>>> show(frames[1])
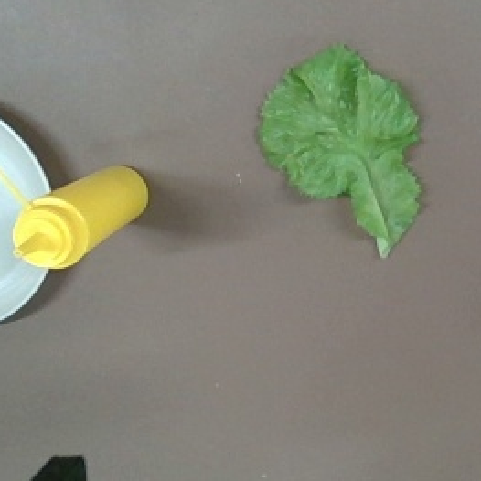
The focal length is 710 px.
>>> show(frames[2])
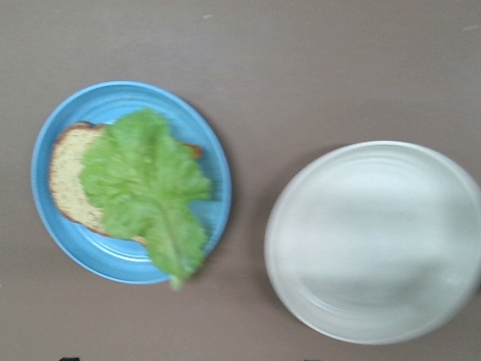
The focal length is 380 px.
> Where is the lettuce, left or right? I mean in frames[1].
right
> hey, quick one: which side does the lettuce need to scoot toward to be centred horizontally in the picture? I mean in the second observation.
right
